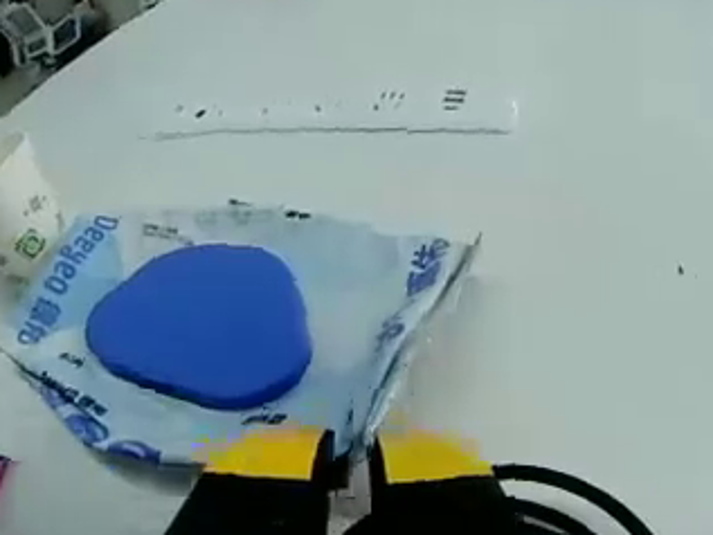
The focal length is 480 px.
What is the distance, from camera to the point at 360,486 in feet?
0.475

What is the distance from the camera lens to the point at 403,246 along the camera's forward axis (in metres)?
0.207

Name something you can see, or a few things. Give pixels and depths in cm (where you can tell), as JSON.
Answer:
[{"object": "recessed power strip", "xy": [345, 115], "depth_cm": 31.5}, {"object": "coiled black cable", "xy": [570, 513]}, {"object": "paper cup", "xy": [7, 205], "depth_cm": 20.2}]

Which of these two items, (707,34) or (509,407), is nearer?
(509,407)

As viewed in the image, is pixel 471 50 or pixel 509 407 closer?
pixel 509 407

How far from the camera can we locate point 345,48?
40.2 cm

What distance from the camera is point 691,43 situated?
0.299m

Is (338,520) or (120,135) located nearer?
(338,520)

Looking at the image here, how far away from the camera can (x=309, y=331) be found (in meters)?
0.188

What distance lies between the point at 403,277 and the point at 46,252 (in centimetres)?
19.8

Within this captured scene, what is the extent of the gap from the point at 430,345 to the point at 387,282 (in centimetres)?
3.4

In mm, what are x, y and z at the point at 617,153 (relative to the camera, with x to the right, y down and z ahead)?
(145, -59, 231)

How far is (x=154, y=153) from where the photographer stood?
34.4 centimetres

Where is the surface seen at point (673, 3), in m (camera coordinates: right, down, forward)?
(0.339, -0.264, 0.361)

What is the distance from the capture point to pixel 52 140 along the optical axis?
0.439 m

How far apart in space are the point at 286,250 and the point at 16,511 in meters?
0.183

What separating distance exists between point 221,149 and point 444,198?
0.171 meters

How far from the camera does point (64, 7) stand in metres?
3.076
